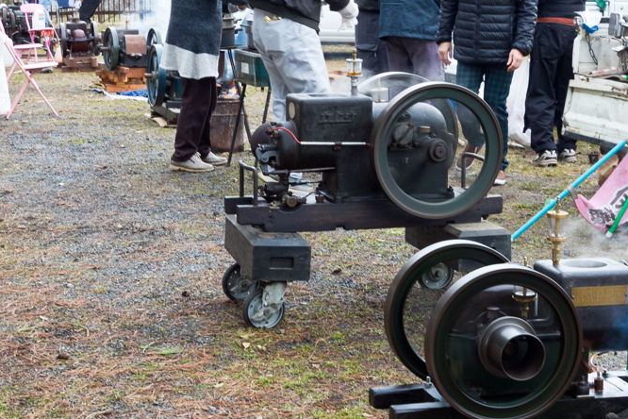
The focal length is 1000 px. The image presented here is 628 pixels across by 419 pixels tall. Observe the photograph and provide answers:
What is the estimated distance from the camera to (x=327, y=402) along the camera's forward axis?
3640 millimetres

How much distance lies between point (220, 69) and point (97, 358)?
17.6 ft

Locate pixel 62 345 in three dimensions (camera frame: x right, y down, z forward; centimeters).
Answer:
(-105, 57, 422)

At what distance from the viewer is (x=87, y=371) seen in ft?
12.9

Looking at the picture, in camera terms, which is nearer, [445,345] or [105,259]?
[445,345]

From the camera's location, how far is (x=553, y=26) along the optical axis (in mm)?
8045

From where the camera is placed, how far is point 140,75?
13.0m

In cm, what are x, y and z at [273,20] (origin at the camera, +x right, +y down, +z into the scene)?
(-24, -111, 584)

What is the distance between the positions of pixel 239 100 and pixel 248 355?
425 centimetres

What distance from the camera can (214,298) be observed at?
4.87 m

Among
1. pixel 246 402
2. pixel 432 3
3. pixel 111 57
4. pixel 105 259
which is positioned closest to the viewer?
pixel 246 402

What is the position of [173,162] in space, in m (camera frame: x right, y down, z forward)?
(-1.11, -0.37, 7.92)

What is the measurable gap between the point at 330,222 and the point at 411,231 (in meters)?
0.59

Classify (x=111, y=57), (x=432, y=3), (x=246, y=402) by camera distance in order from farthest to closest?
(x=111, y=57)
(x=432, y=3)
(x=246, y=402)

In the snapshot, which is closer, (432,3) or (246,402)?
(246,402)

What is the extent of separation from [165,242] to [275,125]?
1.60 metres

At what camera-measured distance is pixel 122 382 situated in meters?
3.83

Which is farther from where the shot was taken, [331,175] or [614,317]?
[331,175]

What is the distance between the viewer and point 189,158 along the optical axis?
7.86m

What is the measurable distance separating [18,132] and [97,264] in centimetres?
494

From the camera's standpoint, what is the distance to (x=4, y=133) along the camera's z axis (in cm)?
985

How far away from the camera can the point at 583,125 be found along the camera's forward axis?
23.6ft

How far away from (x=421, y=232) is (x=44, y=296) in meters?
1.85
